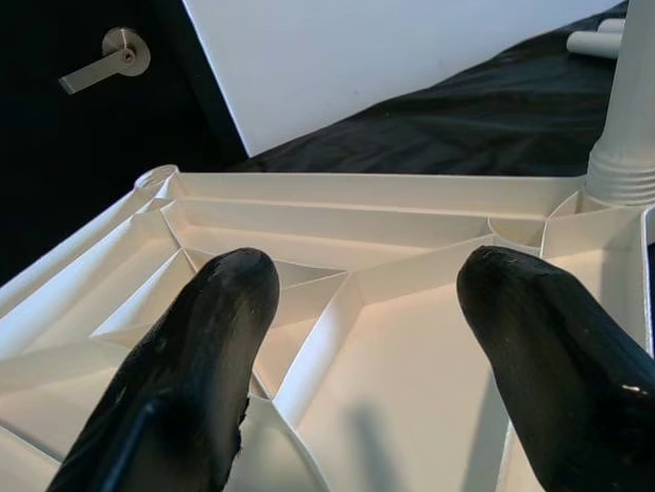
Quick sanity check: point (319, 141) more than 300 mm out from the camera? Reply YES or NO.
YES

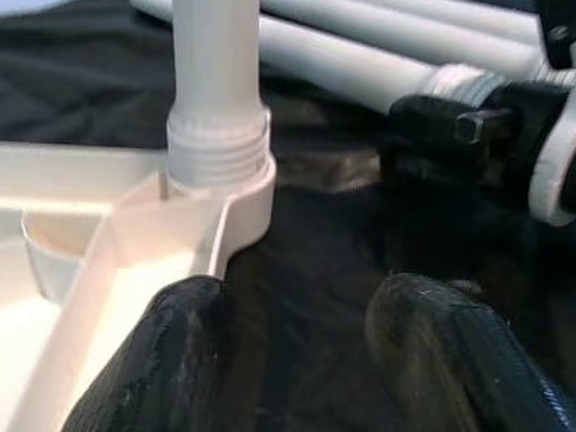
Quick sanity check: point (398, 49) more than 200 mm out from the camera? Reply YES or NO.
YES

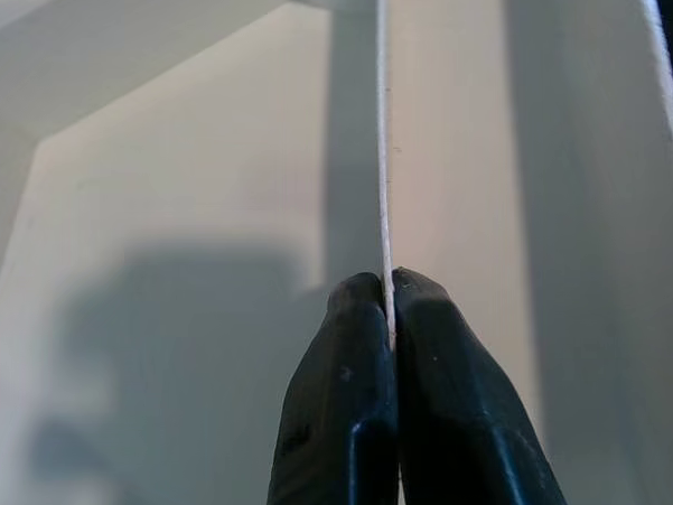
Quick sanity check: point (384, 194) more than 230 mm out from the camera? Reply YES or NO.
NO

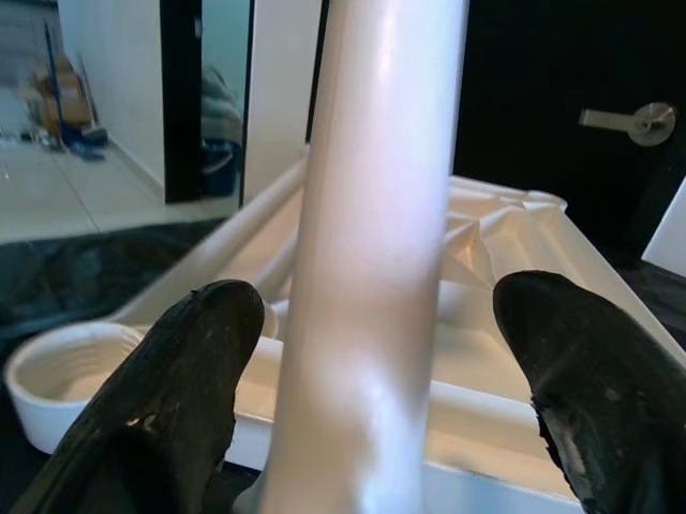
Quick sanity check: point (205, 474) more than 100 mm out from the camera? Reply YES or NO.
NO

